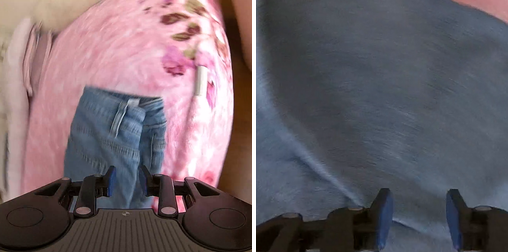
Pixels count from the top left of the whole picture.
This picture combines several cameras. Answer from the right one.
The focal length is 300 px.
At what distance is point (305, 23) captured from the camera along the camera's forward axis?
192 mm

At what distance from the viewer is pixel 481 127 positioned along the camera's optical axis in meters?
0.234

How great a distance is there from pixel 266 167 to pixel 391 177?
8.5 cm

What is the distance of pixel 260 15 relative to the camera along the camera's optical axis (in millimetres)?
179

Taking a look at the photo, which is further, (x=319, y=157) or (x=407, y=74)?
(x=407, y=74)

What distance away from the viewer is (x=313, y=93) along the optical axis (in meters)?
0.189

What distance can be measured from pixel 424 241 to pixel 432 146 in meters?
0.072

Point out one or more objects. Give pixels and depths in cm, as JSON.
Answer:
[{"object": "denim", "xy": [388, 78], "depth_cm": 20.9}]

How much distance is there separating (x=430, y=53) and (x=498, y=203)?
140 mm

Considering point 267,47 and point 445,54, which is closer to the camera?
point 267,47

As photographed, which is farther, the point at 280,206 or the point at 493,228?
the point at 280,206

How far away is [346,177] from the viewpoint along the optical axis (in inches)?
7.47

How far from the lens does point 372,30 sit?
0.698 ft

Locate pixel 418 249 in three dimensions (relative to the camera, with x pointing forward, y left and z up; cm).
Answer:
(20.1, -2.5, -9.0)

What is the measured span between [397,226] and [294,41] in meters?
0.145

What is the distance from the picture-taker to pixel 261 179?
0.171 meters

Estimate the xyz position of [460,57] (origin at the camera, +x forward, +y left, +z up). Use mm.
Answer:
(241, -66, 59)

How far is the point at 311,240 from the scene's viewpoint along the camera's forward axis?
3.58 inches
